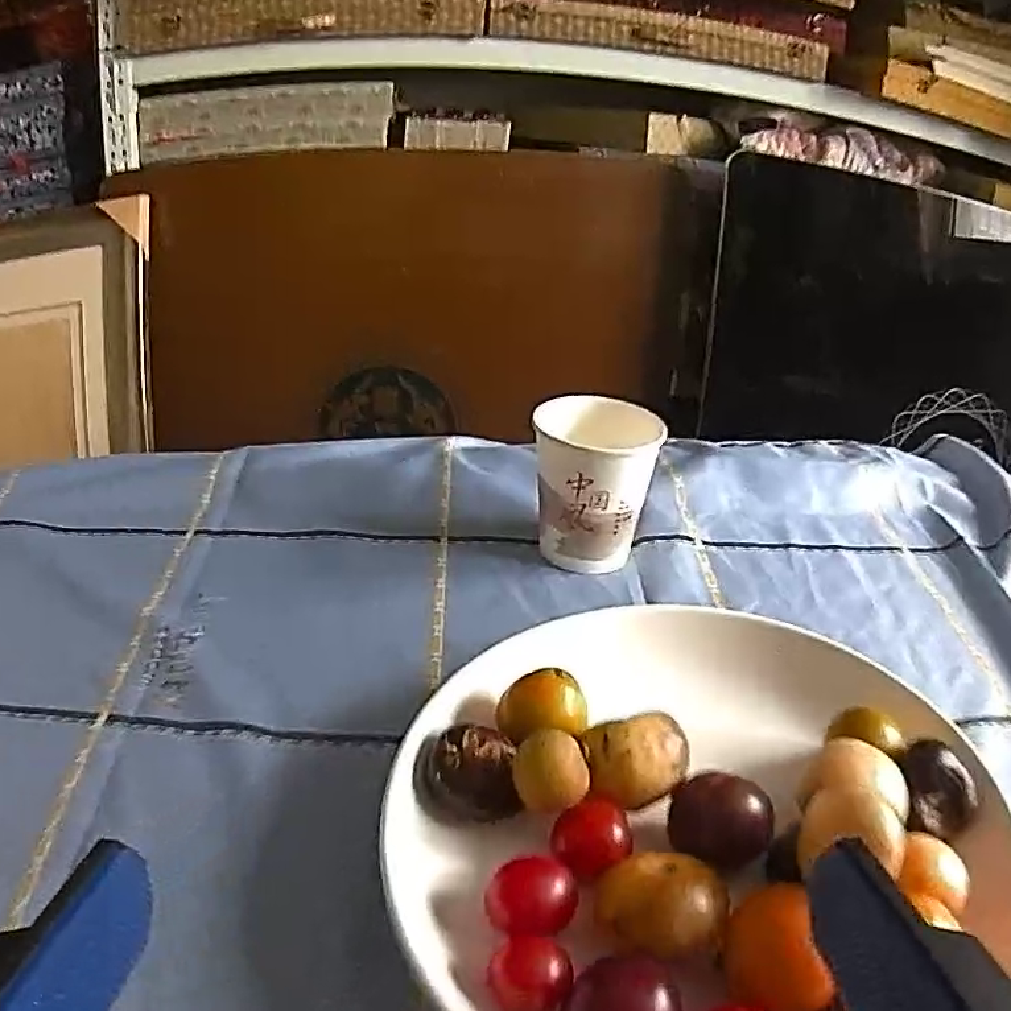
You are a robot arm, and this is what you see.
Can I get the width of the dark wrinkled fruit seen at (463,770)? Report lengths in millimeters. Number only.
Answer: 35
Which of the dark wrinkled fruit seen at (463,770) and the white plate seen at (750,686) is at the greater distance from the camera?
Answer: white plate
